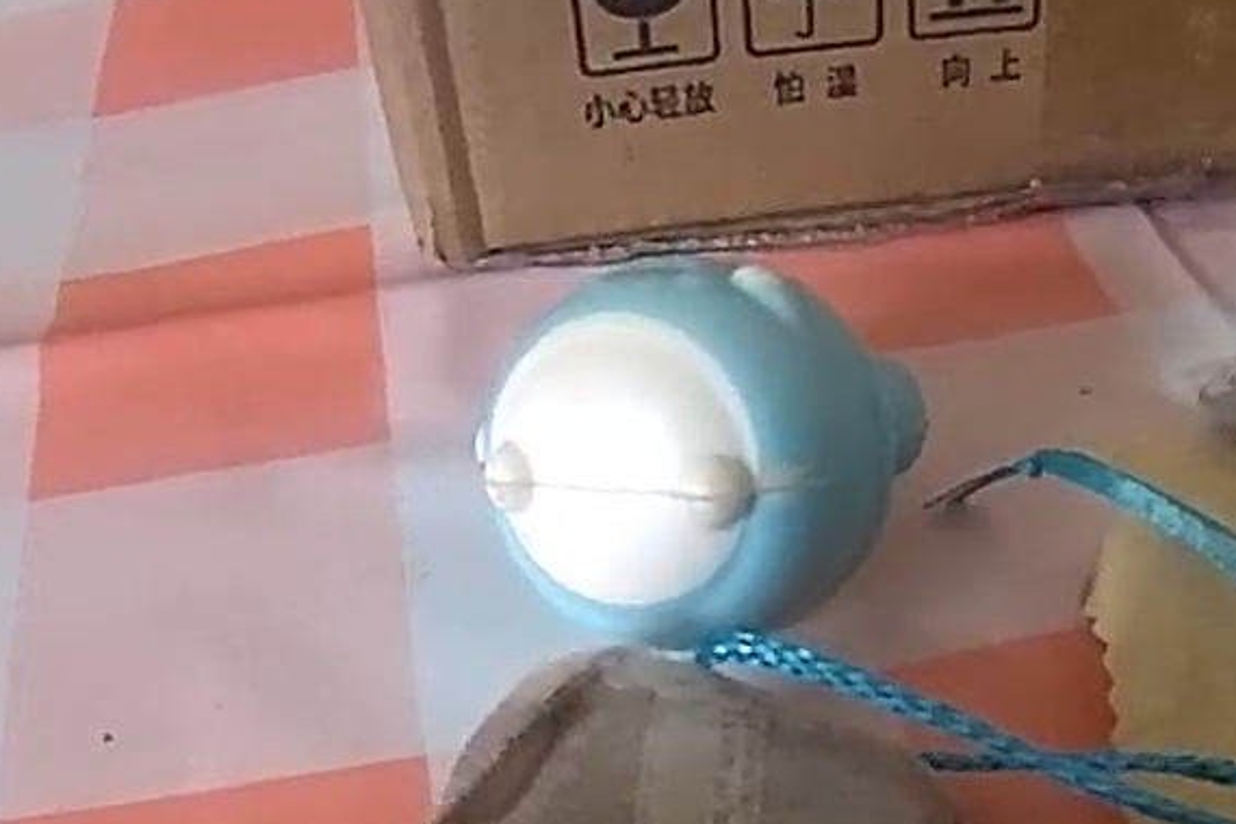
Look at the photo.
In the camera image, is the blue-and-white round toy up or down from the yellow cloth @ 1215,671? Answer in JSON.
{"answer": "up"}

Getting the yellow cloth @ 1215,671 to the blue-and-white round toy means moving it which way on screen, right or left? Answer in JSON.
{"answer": "left"}

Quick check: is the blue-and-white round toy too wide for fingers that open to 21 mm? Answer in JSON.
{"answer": true}

